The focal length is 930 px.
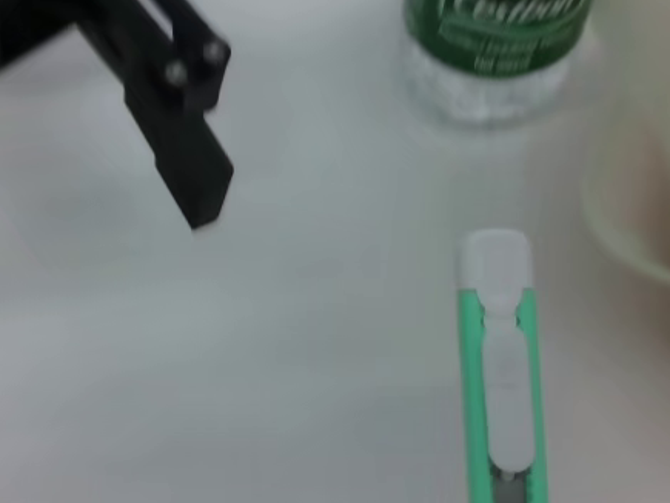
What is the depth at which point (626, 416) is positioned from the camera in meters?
0.286

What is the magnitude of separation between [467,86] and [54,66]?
15.5 centimetres

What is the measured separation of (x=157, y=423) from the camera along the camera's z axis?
281mm

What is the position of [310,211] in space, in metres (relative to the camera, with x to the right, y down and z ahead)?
(-0.008, -0.014, 0.319)

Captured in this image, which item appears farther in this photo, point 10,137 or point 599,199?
point 10,137

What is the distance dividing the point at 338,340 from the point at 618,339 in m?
0.087

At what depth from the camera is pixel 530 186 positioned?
32.4cm

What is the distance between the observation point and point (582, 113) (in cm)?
33.9

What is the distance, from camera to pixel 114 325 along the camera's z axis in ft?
0.975

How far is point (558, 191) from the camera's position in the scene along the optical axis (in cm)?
32.4

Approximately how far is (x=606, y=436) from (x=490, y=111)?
0.111 m

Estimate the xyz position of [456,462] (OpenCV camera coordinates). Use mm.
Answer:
(36, 62, 278)

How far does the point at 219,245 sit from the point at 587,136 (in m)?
0.135

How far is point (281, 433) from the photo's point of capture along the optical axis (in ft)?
0.921

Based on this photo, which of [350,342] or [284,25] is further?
[284,25]

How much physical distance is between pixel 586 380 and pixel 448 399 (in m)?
0.042

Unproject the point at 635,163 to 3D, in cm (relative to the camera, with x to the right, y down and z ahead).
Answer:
(9.5, -2.8, 30.3)

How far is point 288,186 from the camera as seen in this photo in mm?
323

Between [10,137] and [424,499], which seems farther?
[10,137]

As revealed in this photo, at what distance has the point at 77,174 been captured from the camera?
32.5 centimetres

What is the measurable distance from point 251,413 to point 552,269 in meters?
0.109
